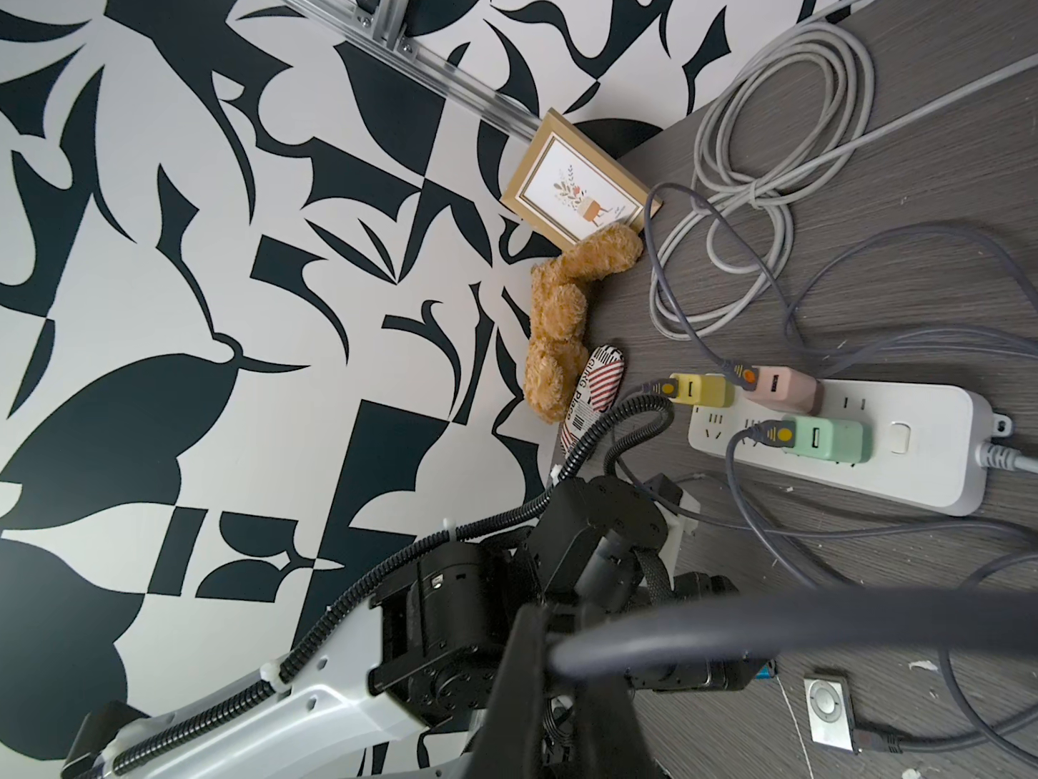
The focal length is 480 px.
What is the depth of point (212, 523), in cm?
58.8
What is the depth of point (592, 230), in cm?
71.5
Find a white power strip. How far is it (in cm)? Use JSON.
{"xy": [929, 423], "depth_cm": 31.0}
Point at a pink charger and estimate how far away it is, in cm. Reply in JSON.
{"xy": [786, 390], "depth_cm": 35.3}
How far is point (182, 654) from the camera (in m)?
0.57
